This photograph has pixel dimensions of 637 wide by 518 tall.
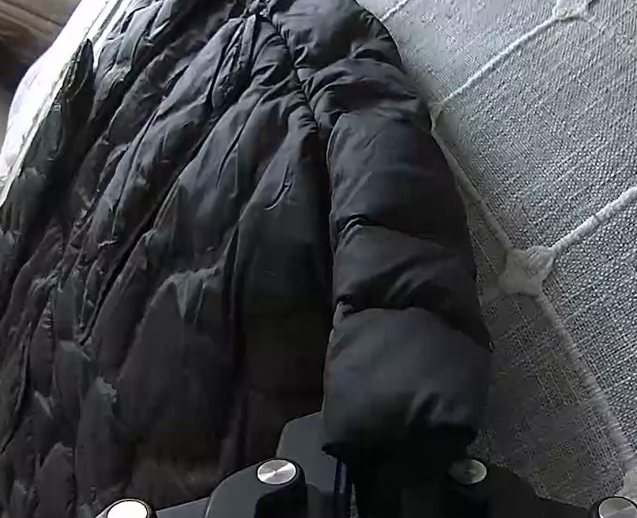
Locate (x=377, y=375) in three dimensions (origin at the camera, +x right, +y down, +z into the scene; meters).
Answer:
(0.010, 0.021, 0.085)

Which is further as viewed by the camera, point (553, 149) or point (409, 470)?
point (553, 149)

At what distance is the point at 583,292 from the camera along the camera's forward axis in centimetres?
11.6

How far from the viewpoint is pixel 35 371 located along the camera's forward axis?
35.2 cm

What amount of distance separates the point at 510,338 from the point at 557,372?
0.017 metres

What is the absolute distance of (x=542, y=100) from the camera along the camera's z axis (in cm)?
14.1

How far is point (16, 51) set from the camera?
1.862 metres

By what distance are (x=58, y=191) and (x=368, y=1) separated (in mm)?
366

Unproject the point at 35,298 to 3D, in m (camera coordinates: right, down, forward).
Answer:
(-0.262, 0.037, 0.398)

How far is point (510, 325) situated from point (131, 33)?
397 millimetres

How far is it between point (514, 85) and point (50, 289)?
386 mm

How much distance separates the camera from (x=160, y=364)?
0.197 metres

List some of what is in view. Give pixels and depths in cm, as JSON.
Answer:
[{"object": "puffed sleeve", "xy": [403, 266], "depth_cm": 9.9}]

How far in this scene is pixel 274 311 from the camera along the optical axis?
6.22 inches

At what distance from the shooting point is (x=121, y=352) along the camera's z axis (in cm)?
22.6

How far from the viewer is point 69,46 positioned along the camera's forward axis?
0.999 metres

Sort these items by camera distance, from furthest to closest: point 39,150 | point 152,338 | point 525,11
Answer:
point 39,150, point 152,338, point 525,11

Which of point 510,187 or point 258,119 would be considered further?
point 258,119
